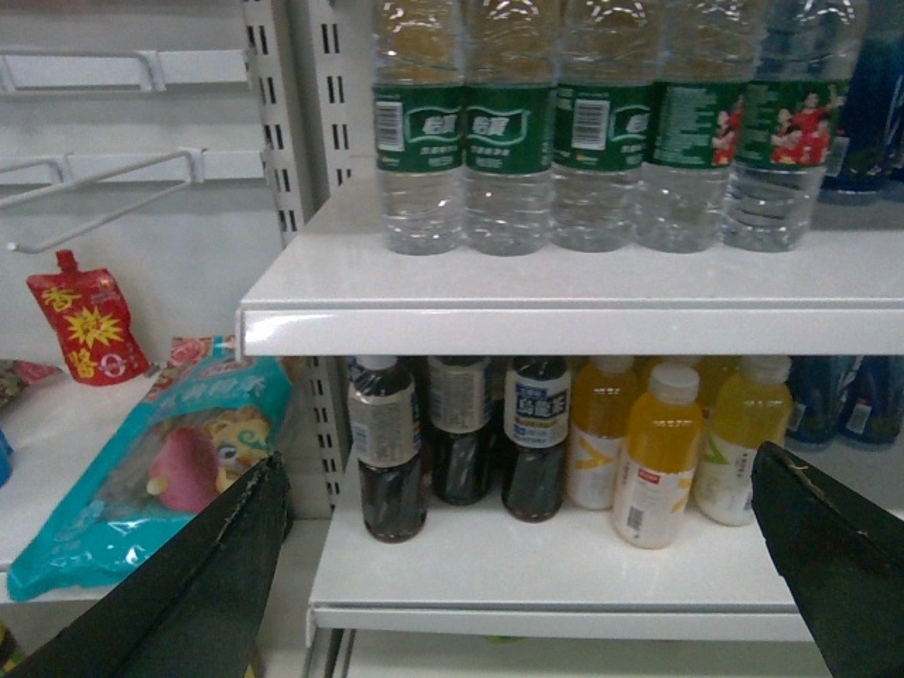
Query: I want to know the distance between the gripper fingertips and the green label at (510, 119). Roughly is fine. Answer in a sentence.
Result: The straight-line distance between the gripper tips and the green label at (510, 119) is 32 centimeters.
